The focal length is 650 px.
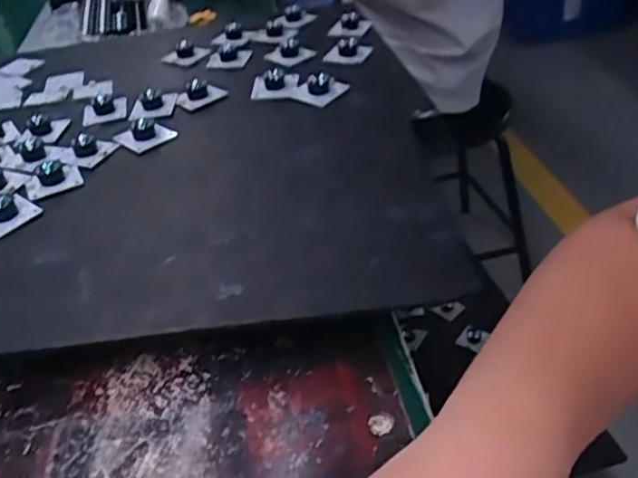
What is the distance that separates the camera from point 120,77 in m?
0.892

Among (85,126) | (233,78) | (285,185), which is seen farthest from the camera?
(233,78)

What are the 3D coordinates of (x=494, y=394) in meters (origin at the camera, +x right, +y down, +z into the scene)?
(0.072, 0.064, 0.270)

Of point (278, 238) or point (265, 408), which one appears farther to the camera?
point (278, 238)

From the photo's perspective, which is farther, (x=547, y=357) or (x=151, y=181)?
(x=151, y=181)

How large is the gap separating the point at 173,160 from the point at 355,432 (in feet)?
0.992

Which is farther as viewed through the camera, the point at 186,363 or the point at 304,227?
the point at 304,227

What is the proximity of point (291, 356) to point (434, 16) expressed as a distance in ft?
2.692

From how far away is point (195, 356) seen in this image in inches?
16.25

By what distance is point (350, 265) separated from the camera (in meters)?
0.418

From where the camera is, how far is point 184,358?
413 mm

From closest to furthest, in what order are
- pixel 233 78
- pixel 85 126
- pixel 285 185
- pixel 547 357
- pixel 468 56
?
1. pixel 547 357
2. pixel 285 185
3. pixel 85 126
4. pixel 233 78
5. pixel 468 56

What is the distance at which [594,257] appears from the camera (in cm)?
34.1

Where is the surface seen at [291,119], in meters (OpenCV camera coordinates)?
(-0.026, -0.109, 0.595)

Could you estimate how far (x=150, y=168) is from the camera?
55.5cm

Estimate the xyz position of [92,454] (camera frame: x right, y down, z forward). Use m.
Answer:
(-0.128, 0.122, 0.363)

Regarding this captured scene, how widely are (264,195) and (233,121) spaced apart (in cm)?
13.3

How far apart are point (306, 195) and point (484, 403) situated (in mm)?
257

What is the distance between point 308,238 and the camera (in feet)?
1.462

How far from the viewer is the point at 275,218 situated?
1.510 feet

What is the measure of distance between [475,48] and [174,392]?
0.951 meters

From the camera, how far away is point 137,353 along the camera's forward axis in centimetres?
42.0

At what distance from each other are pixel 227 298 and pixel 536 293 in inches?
7.22
